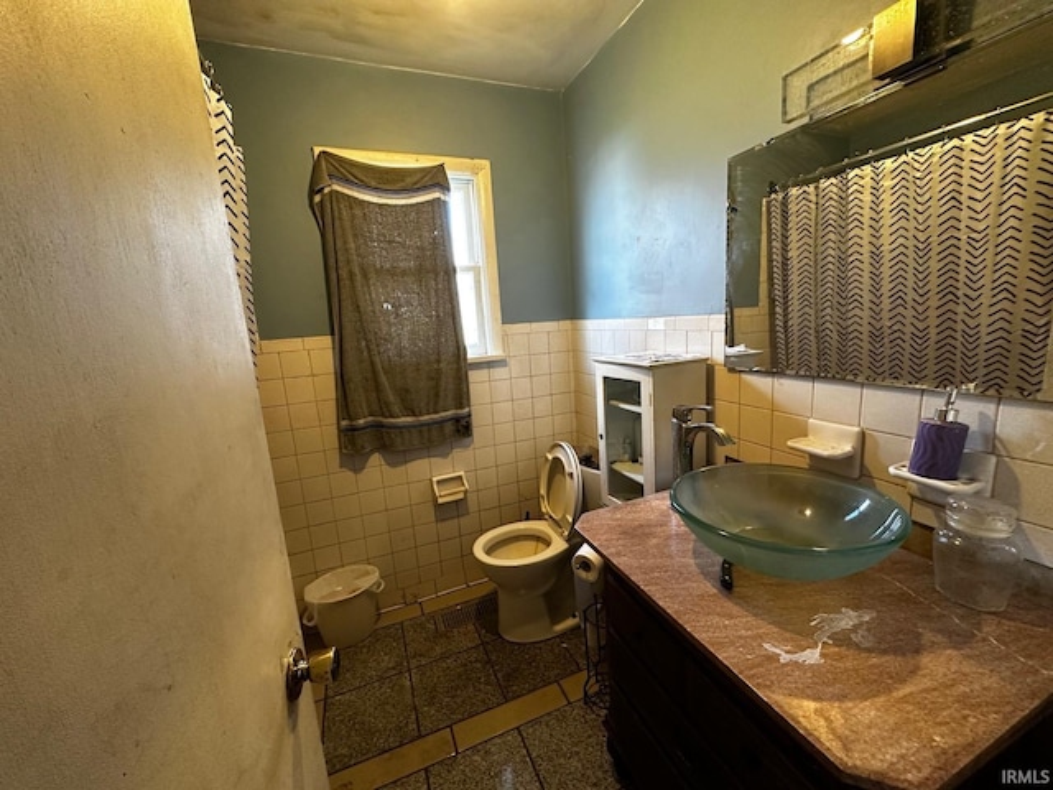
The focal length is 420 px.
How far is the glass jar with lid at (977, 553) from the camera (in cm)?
76.7
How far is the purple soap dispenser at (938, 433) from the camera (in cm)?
82.8
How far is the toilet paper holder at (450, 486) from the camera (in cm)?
214.1
